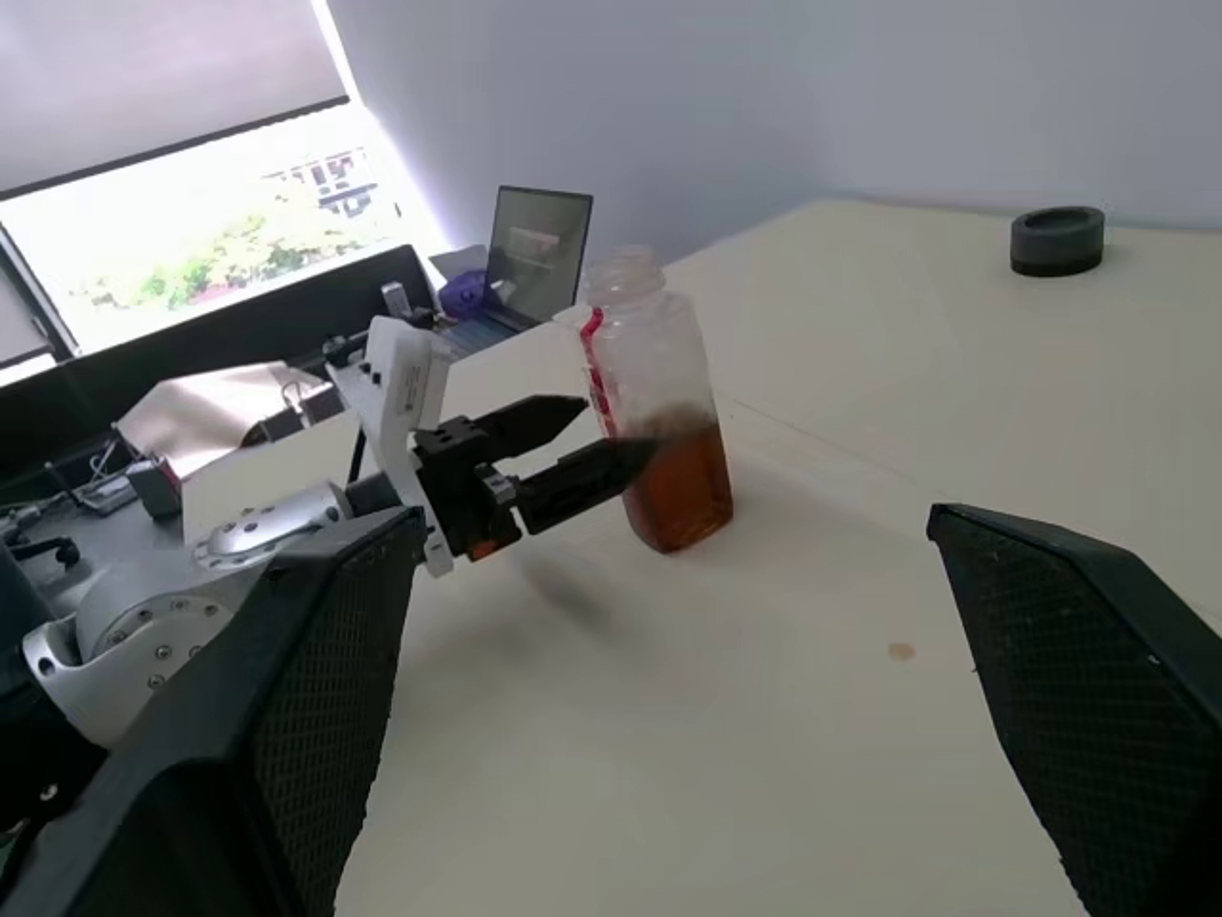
**To pick up the bottle, how wide is it across? I need it in cm.**
around 5.9 centimeters

**What depth would a depth sensor at the camera report for the bottle? I need it in cm.**
around 36.8 centimeters

**The bottle: how long? I need it in cm.**
around 15.9 centimeters

